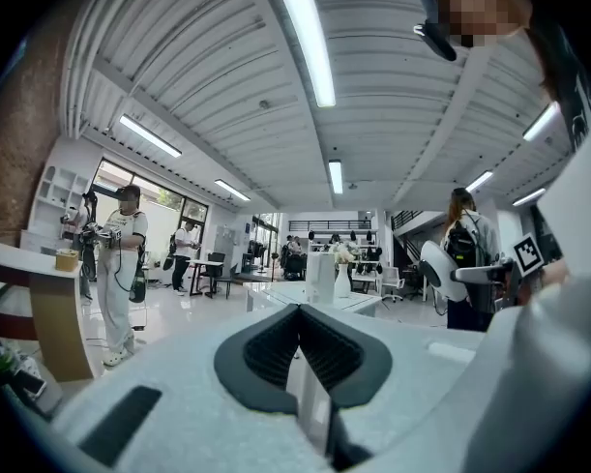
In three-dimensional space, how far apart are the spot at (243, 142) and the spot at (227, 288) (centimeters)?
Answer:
322.8
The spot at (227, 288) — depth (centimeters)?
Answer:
330.1
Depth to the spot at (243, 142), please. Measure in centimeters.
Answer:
224.9
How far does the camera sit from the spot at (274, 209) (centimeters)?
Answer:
485.3
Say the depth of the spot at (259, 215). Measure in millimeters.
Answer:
5016
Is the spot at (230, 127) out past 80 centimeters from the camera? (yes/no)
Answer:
yes
